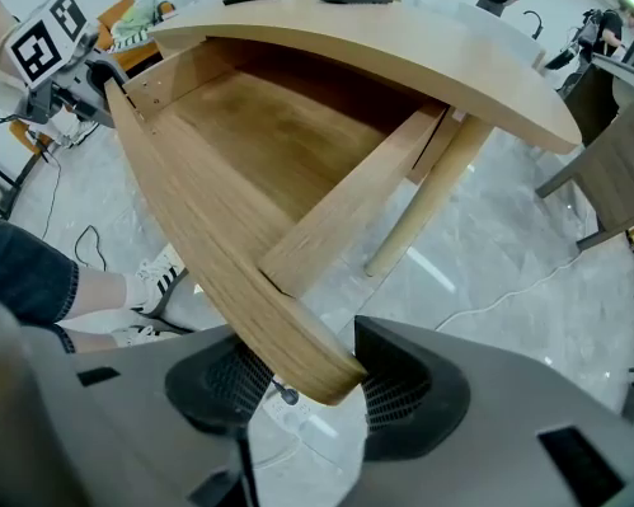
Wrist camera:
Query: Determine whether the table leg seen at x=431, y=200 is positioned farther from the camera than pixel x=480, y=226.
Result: Nope.
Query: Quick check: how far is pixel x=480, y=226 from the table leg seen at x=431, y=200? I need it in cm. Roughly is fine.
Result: 52 cm.
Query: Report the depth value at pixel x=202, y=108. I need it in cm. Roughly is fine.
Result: 17 cm.
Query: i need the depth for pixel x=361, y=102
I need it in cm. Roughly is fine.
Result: 17 cm.
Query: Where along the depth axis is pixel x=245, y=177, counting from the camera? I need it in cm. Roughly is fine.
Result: 15 cm.
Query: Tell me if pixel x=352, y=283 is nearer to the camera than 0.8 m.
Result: Yep.
